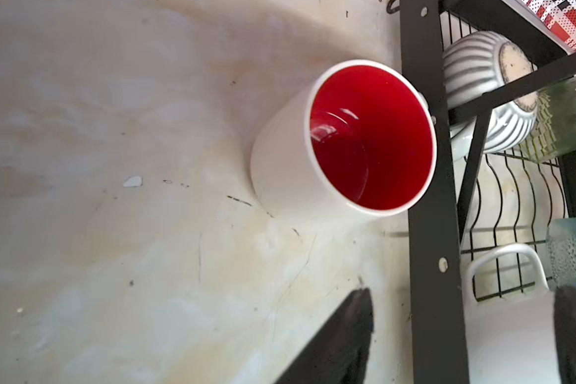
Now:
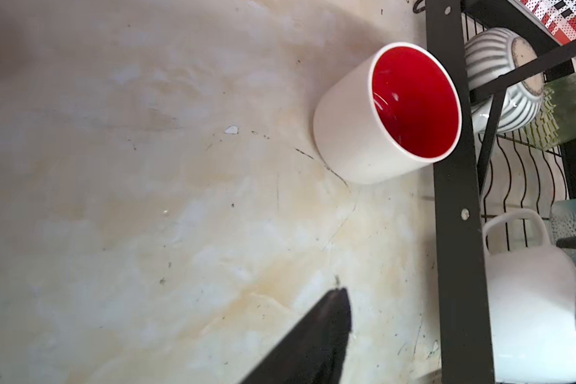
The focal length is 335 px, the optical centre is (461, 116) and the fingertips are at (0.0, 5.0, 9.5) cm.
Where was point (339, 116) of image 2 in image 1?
[283, 154]
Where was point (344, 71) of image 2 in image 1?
[295, 90]
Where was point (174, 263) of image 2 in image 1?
[33, 381]
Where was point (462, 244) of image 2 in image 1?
[440, 298]
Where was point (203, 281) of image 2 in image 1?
out of view
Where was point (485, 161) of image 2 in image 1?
[469, 190]
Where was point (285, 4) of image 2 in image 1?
[216, 11]
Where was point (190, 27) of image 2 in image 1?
[72, 48]
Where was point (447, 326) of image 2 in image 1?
out of view
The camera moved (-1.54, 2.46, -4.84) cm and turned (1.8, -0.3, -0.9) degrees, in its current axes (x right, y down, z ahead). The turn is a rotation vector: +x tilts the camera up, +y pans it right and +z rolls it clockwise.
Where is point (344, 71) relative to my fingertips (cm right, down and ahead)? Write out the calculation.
Same point in image 1: (295, 90)
Lens distortion: small
With the camera's turn undone = (295, 90) rotated by (-1.8, 0.3, 0.9) degrees = (298, 98)
Disparity in x = 298 - 344 = -46 px
Pixels from centre = 298 - 461 = -163 px
Depth = (focal length * move right - pixels from centre * move ahead) / disparity = (335 * (-1.54) - (-163) * (-4.84)) / (-46) = (-515.9 - 788.92) / (-46) = -1304.82 / (-46) = 28.4 cm
Right of the camera ≈ -9.9 cm
Down from the camera ≈ -3.6 cm
From the fingertips = (right, down, depth) - fingertips = (-9.9, -3.6, 28.4) - (0.0, 5.0, 9.5) = (-9.9, -8.6, 18.9) cm
Between the fingers? no
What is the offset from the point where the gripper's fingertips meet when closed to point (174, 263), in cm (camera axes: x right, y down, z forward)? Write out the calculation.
Same point in image 1: (33, 381)
Lens distortion: small
With the camera's turn undone = (33, 381) rotated by (-1.8, 0.3, 0.9) degrees = (23, 390)
Disparity in x = 23 - 174 = -151 px
Pixels from centre = 23 - 461 = -438 px
Depth = (focal length * move right - pixels from centre * move ahead) / disparity = (335 * (-1.54) - (-438) * (-4.84)) / (-151) = (-515.9 - 2119.92) / (-151) = -2635.82 / (-151) = 17.5 cm
Right of the camera ≈ -15.1 cm
Down from the camera ≈ 7.2 cm
From the fingertips = (right, down, depth) - fingertips = (-15.1, 7.2, 17.5) - (0.0, 5.0, 9.5) = (-15.1, 2.2, 8.0) cm
Between the fingers? no
